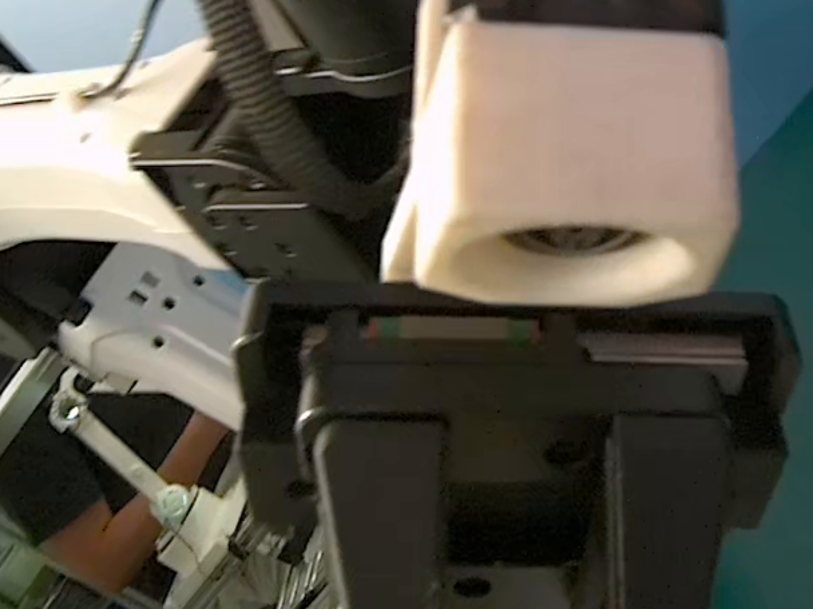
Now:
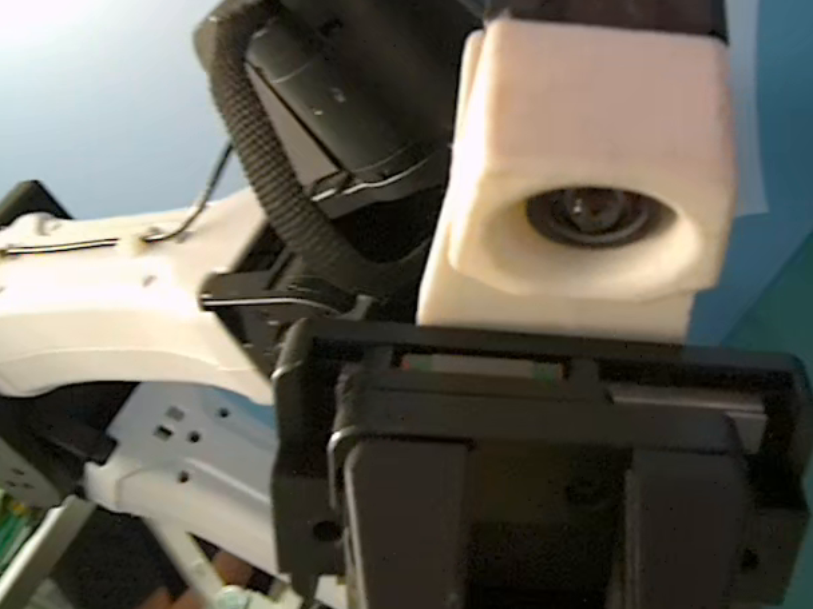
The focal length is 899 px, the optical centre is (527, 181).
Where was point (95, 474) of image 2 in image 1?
[69, 334]
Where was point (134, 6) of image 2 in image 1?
out of view
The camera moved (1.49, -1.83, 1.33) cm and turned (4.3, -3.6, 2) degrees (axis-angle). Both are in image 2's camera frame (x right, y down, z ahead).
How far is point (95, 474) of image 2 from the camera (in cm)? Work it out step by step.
Same point in image 1: (69, 334)
Lens distortion: small, but non-square pixels can throw off triangulation
Estimated depth ≈ 38.7 cm
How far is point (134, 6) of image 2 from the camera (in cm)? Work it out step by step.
Same point in image 1: out of view, so can't triangulate
Estimated depth ≈ 68.6 cm
